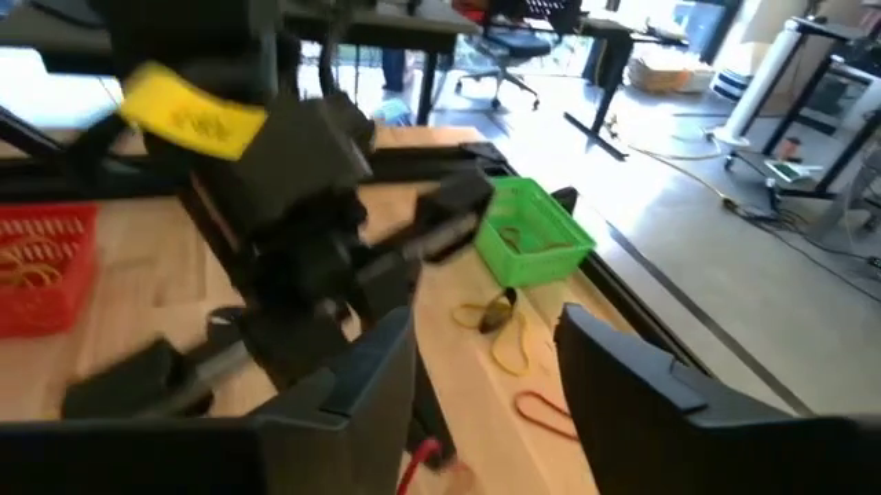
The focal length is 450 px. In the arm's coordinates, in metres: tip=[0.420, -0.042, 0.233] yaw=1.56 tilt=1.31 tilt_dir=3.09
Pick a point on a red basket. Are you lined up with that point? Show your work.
Red basket: at (41, 308)
Where the gripper would land if lowered vertically: below the image
Offset right in the image ≈ -0.296 m
Offset up in the image ≈ 0.171 m
Image right, in the arm's axes = (cos(yaw), sin(yaw)) = (cos(1.56), sin(1.56)) = (0.011, 1.000)
Image up, in the arm's axes = (-sin(yaw), cos(yaw)) = (-1.000, 0.011)
Move = offset right × image right + offset up × image up = -0.296 × (0.011, 1.000) + 0.171 × (-1.000, 0.011) = (-0.174, -0.294) m
Target = tip + move = (0.420, -0.042) + (-0.174, -0.294) = (0.246, -0.336) m
Length of the move = √((-0.174)² + (-0.294)²) = 0.342 m
Lined up (within 0.02 m)? 0.342 ≥ 0.02, so no
